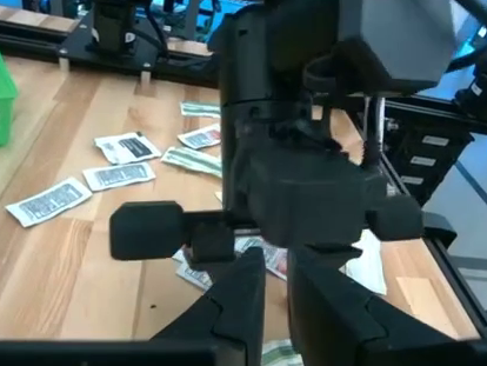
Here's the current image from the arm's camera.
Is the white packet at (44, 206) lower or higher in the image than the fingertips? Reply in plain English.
In the image, the white packet at (44, 206) appears higher than the fingertips.
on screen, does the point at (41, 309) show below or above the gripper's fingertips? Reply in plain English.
In the 2D image, the point at (41, 309) is below the gripper's fingertips.
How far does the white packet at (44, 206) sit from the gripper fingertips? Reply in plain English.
27.5cm.
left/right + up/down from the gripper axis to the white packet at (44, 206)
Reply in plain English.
The gripper should go 17.9cm left and 5.8cm down.
